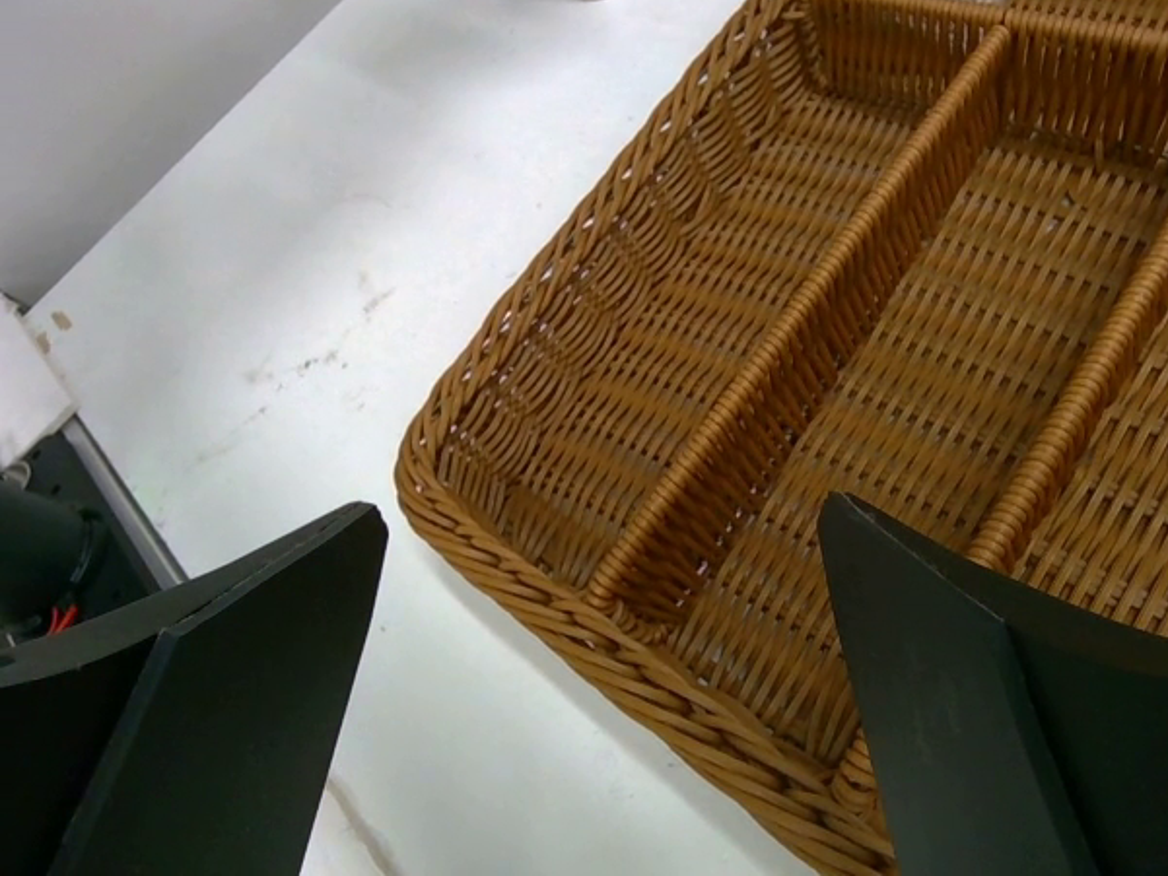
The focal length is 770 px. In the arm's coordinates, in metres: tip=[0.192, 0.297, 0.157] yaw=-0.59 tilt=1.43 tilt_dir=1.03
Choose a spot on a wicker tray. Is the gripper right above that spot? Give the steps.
Wicker tray: pixel (908, 263)
Where the gripper would land: (749, 667)
Gap right in the image ≈ 0.079 m
Gap up in the image ≈ 0.142 m
Image right, in the arm's axes = (cos(yaw), sin(yaw)) = (cos(-0.59), sin(-0.59)) = (0.831, -0.556)
Image up, in the arm's axes = (-sin(yaw), cos(yaw)) = (0.556, 0.831)
Move = gap right × image right + gap up × image up = 0.079 × (0.831, -0.556) + 0.142 × (0.556, 0.831) = (0.145, 0.074) m
Target = tip + move = (0.192, 0.297) + (0.145, 0.074) = (0.337, 0.371) m
Distance to move = √(0.145² + 0.074²) = 0.163 m
Lined up (within 0.02 m)? 0.163 ≥ 0.02, so no
